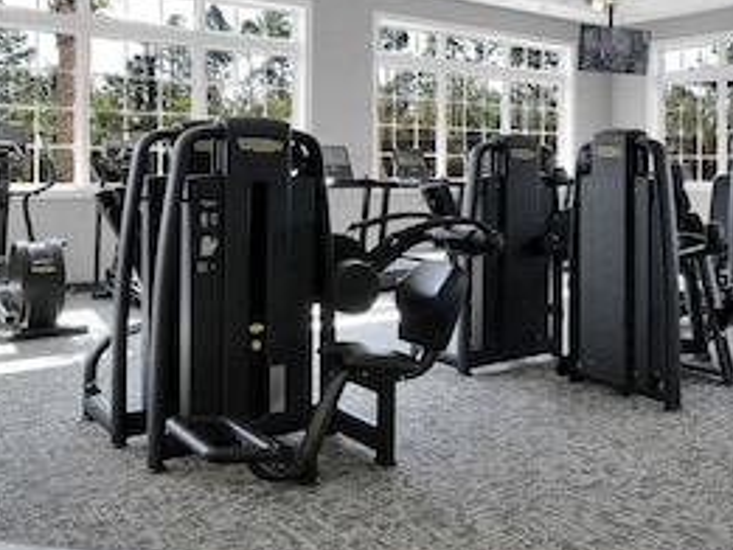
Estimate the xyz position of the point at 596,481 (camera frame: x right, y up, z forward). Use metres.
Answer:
(0.90, -0.80, 3.27)

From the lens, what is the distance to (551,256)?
5.20 meters

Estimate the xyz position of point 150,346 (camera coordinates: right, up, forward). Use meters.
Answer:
(-0.80, -0.26, 3.69)

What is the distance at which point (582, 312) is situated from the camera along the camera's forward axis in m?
4.81

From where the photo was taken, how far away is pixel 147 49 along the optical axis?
9735mm

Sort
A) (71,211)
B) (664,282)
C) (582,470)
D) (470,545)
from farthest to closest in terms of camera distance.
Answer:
(71,211) → (664,282) → (582,470) → (470,545)

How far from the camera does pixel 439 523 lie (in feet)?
9.82

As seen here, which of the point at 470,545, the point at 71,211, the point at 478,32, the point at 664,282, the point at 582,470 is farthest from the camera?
the point at 478,32

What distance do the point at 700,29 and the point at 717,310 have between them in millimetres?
8381

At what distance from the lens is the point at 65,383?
5303 millimetres

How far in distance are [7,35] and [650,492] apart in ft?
26.7

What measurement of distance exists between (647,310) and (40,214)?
22.4 ft

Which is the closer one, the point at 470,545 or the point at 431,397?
the point at 470,545

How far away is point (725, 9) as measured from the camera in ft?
37.0

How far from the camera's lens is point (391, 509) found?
3.15 m

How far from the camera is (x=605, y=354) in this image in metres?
4.60

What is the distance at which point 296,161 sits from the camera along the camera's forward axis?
3923mm

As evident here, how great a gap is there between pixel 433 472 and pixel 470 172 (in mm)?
2134

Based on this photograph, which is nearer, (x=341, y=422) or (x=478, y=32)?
(x=341, y=422)

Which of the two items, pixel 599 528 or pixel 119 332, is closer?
pixel 599 528

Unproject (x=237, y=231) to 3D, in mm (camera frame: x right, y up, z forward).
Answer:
(-491, 193, 3662)

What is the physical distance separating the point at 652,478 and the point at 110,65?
7.94m

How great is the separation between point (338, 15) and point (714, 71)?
5.69 metres
